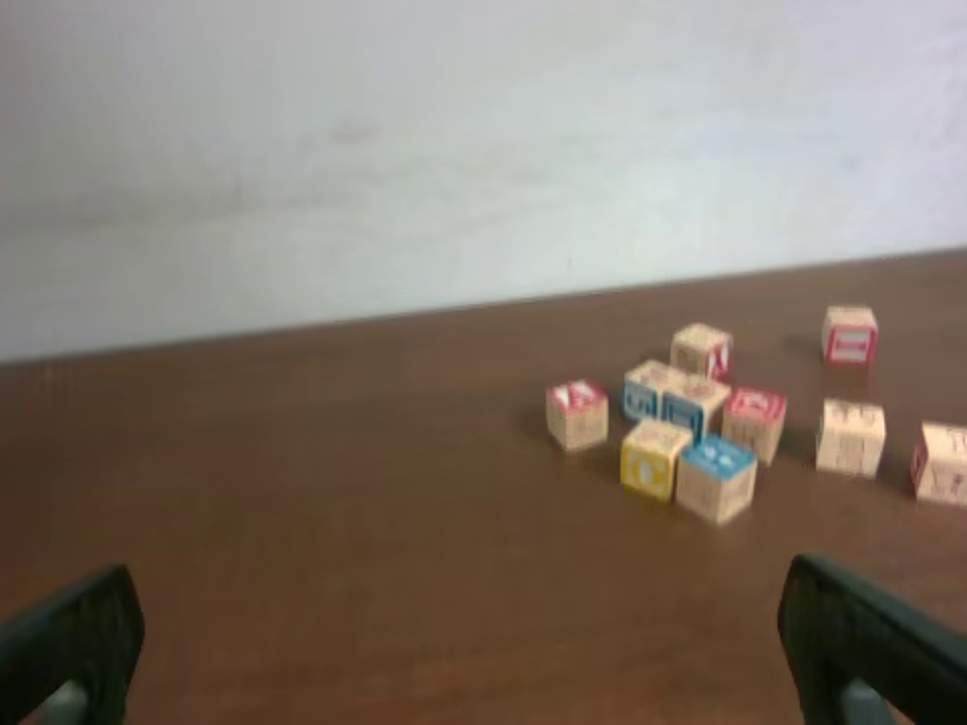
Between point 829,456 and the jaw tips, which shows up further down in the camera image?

the jaw tips

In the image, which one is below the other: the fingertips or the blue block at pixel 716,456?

the fingertips

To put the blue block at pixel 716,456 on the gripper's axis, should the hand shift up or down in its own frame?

down

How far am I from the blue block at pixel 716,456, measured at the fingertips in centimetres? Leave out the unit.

29.7

